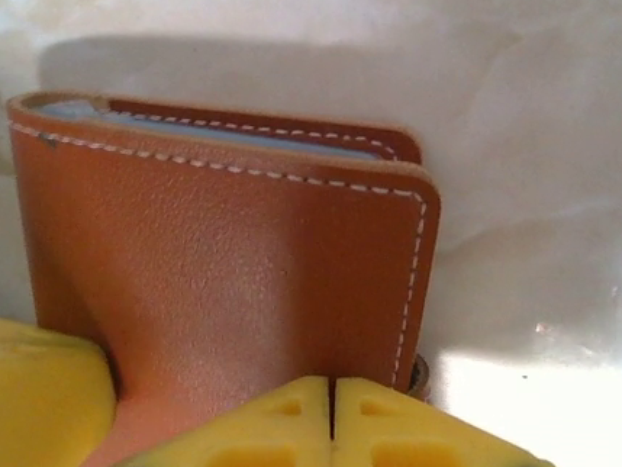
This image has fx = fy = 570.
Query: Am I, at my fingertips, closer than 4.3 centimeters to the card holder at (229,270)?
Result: yes
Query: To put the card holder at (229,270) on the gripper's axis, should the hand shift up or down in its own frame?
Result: up
